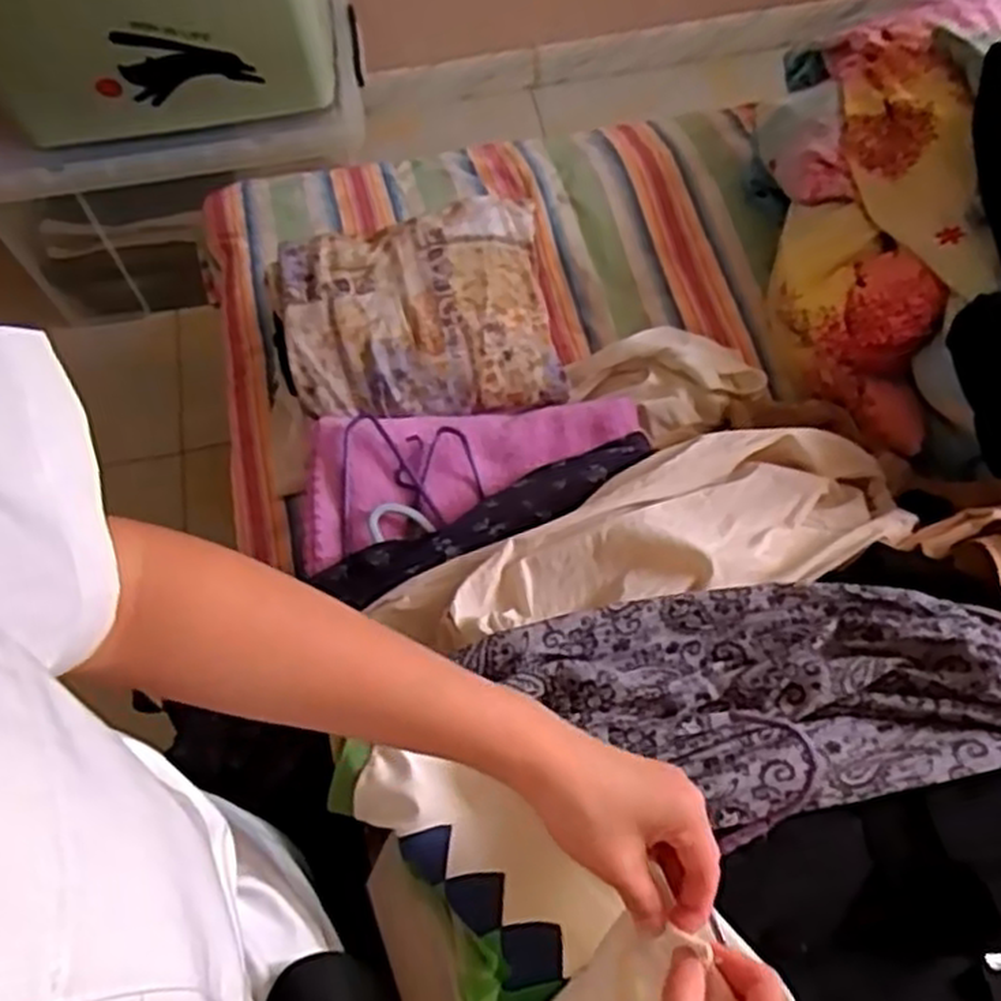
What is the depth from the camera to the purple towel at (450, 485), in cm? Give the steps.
Opposite edges: (301, 531), (636, 405)
Actual size across the view ≈ 35.2 cm
Size in pixels = √((636 − 301)² + (531 − 405)²) = 358 px
Focal length ≈ 880 px
Depth = focal length × actual size / size in pixels = 880 × 35.2 / 358 = 86.5 cm
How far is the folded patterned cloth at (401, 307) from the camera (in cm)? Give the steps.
Opposite edges: (286, 353), (545, 299)
Actual size across the view ≈ 27.9 cm
Size in pixels = √((545 − 286)² + (353 − 299)²) = 265 px
Depth = focal length × actual size / size in pixels = 880 × 27.9 / 265 = 92.6 cm
